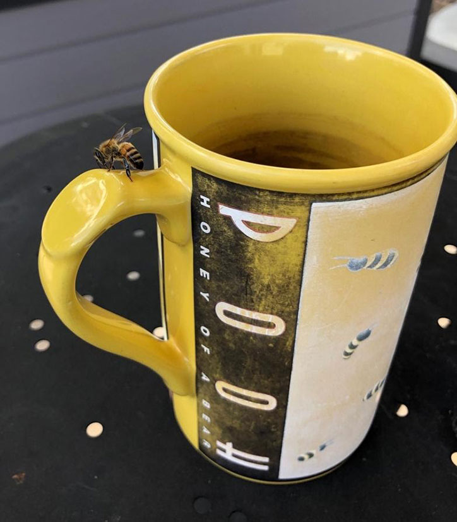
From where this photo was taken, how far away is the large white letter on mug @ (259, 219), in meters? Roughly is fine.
The depth is 0.26 meters.
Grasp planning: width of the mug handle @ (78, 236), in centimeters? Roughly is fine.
Maybe 4 centimeters.
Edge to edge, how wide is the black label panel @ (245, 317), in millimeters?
30 millimeters, roughly.
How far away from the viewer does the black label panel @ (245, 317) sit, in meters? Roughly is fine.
Roughly 0.28 meters from the viewpoint.
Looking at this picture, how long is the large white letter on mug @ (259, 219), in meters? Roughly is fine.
close to 0.02 meters
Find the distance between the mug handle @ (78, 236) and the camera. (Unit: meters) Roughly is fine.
Roughly 0.26 meters.
